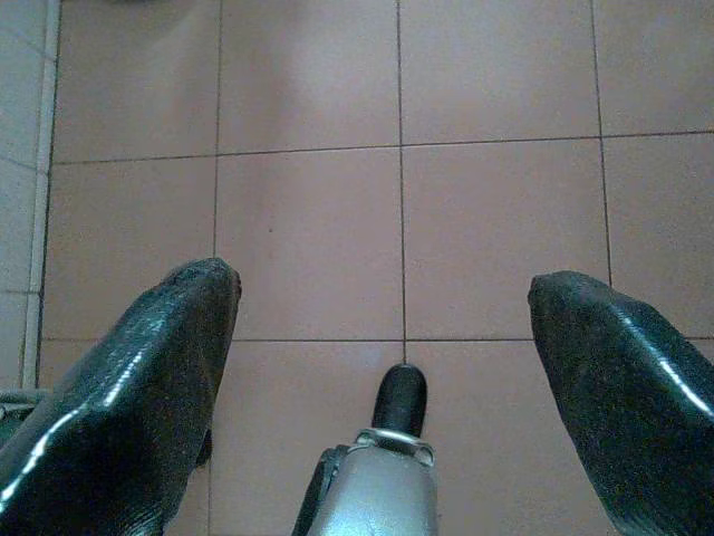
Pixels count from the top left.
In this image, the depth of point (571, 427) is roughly 8.5 cm.
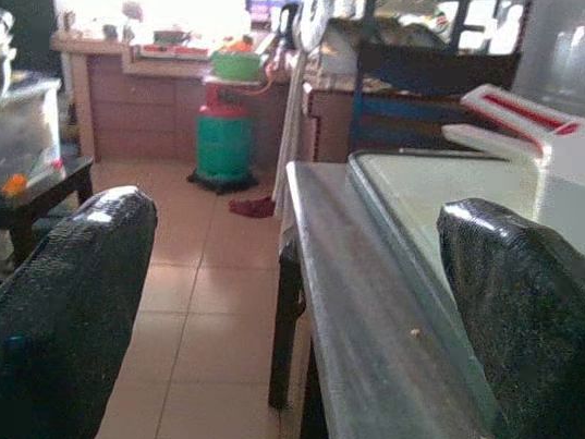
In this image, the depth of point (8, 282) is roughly 6.4 cm.
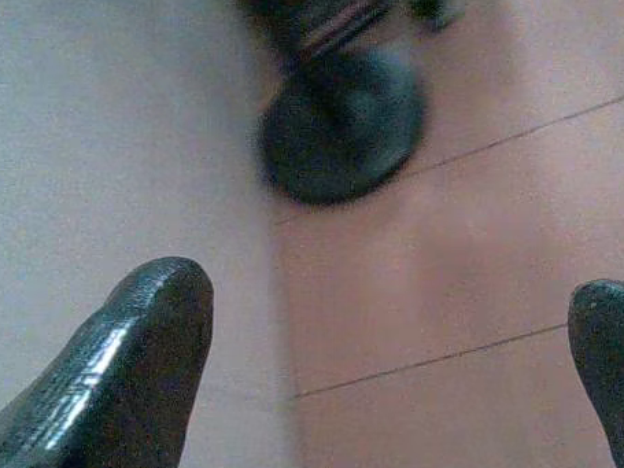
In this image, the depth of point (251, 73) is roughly 93.2 cm.
